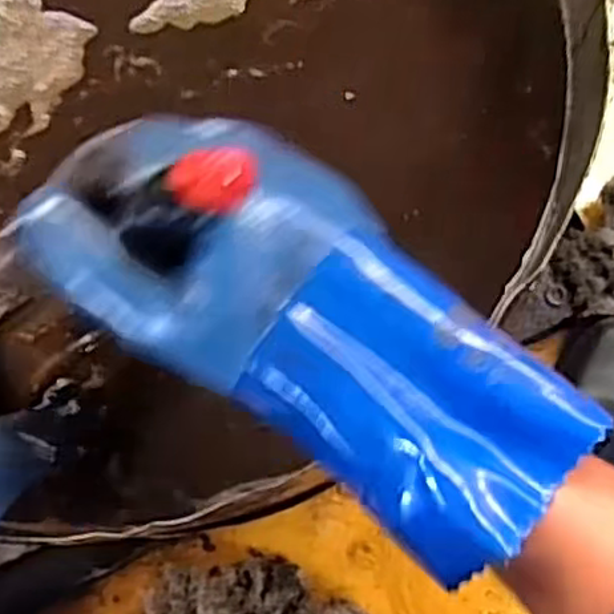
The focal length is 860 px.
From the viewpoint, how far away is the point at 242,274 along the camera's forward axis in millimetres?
297

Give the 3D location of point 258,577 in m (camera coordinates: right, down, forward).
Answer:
(-0.040, 0.231, 0.717)

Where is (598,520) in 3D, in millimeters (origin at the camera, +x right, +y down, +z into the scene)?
(102, 74, 283)

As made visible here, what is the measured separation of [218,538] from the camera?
2.471ft

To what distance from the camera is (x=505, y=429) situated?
0.954 feet

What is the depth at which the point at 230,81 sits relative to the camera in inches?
20.70

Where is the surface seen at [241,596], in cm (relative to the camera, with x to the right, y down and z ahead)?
(-5.4, 24.4, 70.7)

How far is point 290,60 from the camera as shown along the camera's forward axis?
528mm

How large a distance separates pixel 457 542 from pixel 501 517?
0.69 inches

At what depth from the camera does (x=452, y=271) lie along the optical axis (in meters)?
0.494

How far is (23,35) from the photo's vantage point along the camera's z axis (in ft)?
1.754

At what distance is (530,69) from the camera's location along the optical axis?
51.9cm

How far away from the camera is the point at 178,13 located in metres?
0.533
